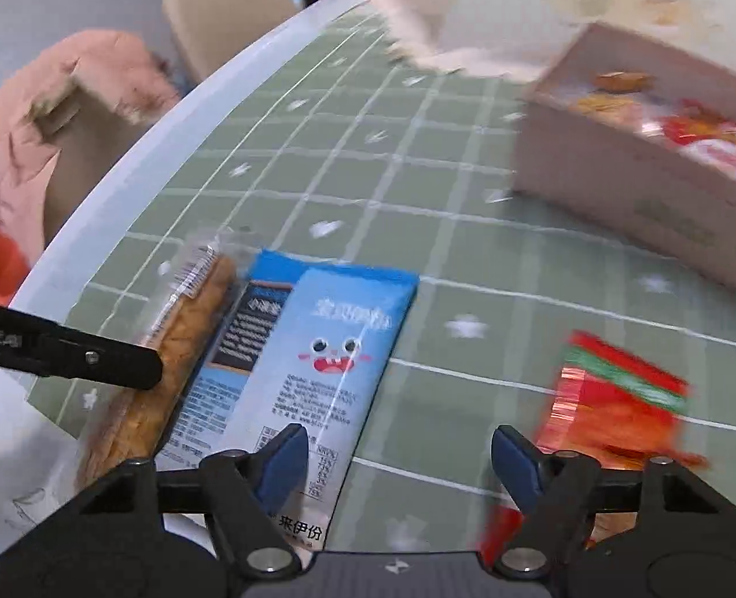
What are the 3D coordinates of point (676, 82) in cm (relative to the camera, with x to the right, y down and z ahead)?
(26.6, -20.0, 27.3)

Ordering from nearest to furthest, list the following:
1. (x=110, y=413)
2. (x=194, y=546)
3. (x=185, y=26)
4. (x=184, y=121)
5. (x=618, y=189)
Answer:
(x=194, y=546)
(x=110, y=413)
(x=618, y=189)
(x=184, y=121)
(x=185, y=26)

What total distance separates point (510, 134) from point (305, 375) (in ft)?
0.779

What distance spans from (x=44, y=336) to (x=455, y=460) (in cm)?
16.8

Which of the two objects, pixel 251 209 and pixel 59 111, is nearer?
pixel 251 209

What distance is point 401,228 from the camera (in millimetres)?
256

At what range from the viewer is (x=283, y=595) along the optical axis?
4.6 cm

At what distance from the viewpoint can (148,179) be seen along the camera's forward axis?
35.3cm

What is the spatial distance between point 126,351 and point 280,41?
528mm

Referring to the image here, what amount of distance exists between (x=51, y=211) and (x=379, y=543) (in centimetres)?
94.4

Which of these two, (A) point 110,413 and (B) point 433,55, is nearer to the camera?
(A) point 110,413

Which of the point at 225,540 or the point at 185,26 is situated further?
the point at 185,26

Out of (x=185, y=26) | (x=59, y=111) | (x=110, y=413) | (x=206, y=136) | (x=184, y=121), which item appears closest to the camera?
(x=110, y=413)

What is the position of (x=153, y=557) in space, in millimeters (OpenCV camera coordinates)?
(-33, 37, 50)

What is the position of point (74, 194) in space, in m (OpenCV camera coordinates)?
(-0.660, -0.244, 0.786)

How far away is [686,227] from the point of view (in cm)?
19.1

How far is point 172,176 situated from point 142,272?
0.371 ft

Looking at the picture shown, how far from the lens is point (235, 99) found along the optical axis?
41.9 centimetres

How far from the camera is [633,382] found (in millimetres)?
167

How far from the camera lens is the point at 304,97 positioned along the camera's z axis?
0.386 m

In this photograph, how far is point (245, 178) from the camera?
317mm

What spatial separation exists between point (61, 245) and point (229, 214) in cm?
19.0

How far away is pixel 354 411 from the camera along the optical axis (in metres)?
0.181
